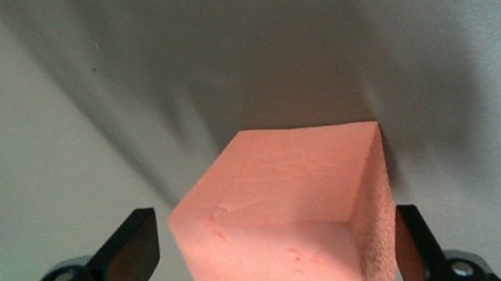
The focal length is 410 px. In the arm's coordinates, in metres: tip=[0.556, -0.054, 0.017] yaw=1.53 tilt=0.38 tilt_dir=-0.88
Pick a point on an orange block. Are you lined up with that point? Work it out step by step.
Orange block: pixel (283, 231)
Going straight down, the gripper lands at: (276, 238)
Offset right in the image ≈ 0.013 m
Offset up in the image ≈ 0.029 m
Image right, in the arm's axes = (cos(yaw), sin(yaw)) = (cos(1.53), sin(1.53)) = (0.041, 0.999)
Image up, in the arm's axes = (-sin(yaw), cos(yaw)) = (-0.999, 0.041)
Move = offset right · image right + offset up · image up = 0.013 · (0.041, 0.999) + 0.029 · (-0.999, 0.041) = (-0.028, 0.014) m
New position = tip + move = (0.556, -0.054) + (-0.028, 0.014) = (0.528, -0.040) m
Distance to move = √((-0.028)² + 0.014²) = 0.031 m
Lined up (within 0.02 m)? 0.031 ≥ 0.02, so no
